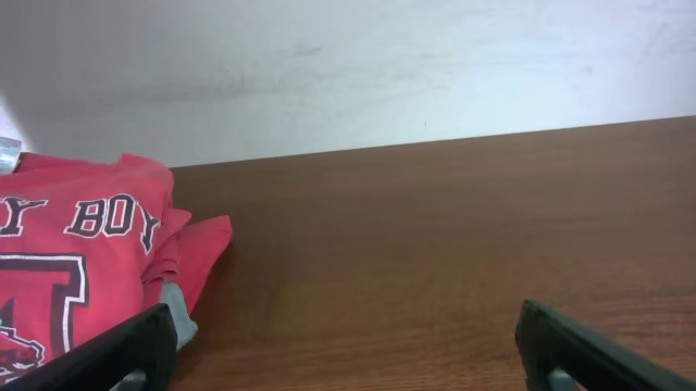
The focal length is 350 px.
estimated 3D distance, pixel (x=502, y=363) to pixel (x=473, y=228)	16.8 centimeters.
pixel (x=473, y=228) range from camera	40.0 centimeters.
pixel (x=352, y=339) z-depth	28.8 centimeters.
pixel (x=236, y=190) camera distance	53.1 centimeters.
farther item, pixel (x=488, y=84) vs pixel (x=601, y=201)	Pixel (x=488, y=84).
